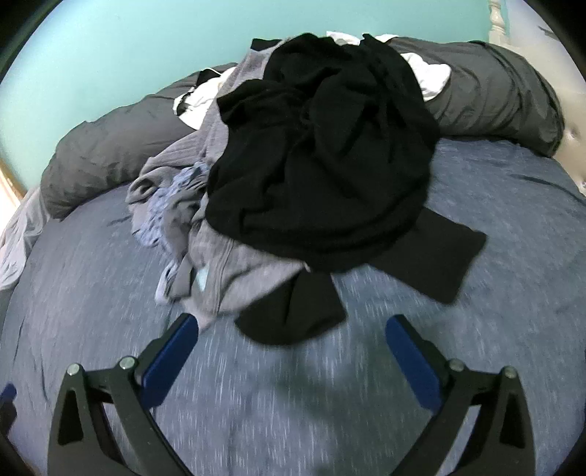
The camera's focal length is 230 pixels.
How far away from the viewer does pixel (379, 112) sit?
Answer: Approx. 22.4 cm
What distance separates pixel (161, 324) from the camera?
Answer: Approx. 23.8 cm
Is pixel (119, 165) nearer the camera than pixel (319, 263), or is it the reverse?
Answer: Pixel (319, 263)
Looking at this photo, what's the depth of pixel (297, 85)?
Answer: Approx. 23.2 cm
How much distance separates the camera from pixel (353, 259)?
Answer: Approx. 24.0 cm
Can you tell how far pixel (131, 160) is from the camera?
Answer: Approx. 41.2 cm
